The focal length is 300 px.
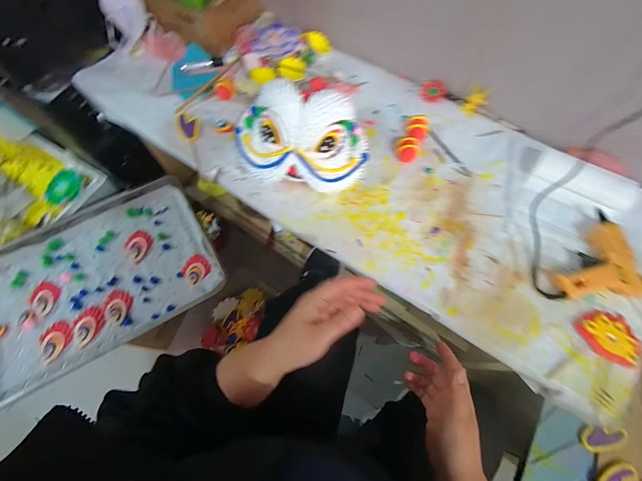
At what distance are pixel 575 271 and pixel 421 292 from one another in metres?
0.255

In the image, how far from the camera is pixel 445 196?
0.554 meters

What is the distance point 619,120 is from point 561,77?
0.111 metres

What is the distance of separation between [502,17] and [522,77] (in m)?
0.106

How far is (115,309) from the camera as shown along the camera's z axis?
28.66 inches

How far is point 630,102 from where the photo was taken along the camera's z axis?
0.417 m

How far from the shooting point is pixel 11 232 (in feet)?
2.790

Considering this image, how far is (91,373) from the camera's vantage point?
2.149ft

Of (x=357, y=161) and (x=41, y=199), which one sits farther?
(x=41, y=199)

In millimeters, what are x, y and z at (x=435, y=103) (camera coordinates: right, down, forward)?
(249, -299, 646)

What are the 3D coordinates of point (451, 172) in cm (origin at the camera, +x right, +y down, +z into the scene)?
(25.3, -13.3, 57.5)

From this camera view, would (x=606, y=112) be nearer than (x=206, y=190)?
Yes

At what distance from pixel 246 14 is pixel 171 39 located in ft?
0.596

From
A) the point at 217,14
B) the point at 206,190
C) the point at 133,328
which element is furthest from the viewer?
the point at 206,190

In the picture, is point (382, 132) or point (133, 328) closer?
point (382, 132)

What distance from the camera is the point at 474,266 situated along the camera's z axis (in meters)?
0.498

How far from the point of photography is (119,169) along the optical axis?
0.895 m

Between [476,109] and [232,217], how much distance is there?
726 millimetres

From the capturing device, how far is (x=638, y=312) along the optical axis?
1.523ft

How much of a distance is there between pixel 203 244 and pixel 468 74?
0.738 meters

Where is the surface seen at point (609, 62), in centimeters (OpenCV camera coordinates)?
(40.7, -25.0, 41.8)

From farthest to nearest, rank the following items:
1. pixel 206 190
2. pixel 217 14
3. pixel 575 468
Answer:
pixel 206 190, pixel 217 14, pixel 575 468

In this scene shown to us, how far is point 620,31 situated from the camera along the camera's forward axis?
0.396 m
